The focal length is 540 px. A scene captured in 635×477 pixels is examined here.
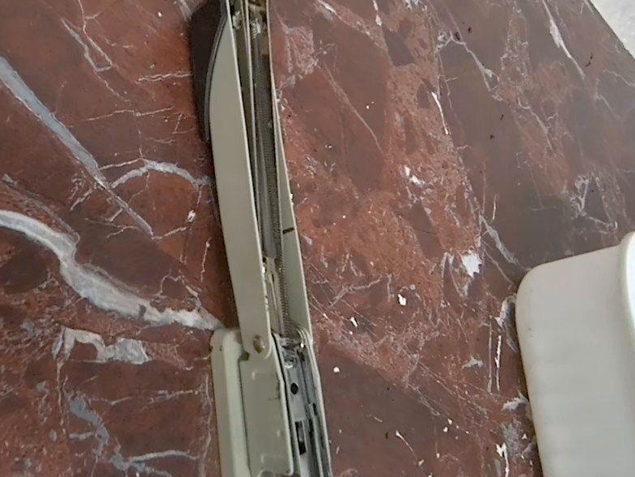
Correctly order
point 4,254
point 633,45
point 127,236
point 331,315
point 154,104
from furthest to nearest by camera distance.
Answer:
point 633,45 → point 331,315 → point 154,104 → point 127,236 → point 4,254

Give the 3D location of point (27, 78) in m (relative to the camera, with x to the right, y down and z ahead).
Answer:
(-0.102, -0.053, 0.172)

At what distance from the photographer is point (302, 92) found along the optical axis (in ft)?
0.942

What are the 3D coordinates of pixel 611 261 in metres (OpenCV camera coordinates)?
(0.152, 0.010, 0.362)

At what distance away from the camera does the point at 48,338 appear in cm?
16.4

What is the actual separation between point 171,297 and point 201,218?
0.115 ft

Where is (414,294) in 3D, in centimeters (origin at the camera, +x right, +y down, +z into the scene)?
(4.7, 2.7, 32.5)

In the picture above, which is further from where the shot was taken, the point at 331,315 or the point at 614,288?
the point at 614,288

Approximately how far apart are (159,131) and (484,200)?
9.99 inches

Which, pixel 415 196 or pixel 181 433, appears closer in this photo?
pixel 181 433

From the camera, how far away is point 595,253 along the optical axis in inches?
14.81

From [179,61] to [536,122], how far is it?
348 millimetres

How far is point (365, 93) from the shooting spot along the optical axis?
1.079 ft

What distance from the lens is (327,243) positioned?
0.913 feet

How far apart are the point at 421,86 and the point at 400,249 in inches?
4.38

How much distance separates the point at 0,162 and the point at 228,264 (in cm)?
9.3

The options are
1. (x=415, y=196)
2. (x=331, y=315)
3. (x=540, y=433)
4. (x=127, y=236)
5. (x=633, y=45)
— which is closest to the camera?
(x=127, y=236)

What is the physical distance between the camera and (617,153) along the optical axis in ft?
2.039

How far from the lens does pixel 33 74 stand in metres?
0.174

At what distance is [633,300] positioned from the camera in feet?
1.134

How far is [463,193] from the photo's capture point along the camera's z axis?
386 millimetres

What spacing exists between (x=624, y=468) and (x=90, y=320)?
28.9 cm
